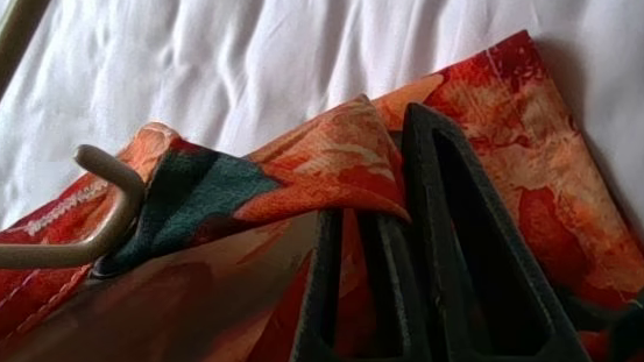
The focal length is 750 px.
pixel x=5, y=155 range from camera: 0.571 m
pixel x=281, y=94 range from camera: 0.412 m
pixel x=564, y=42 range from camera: 0.309 m
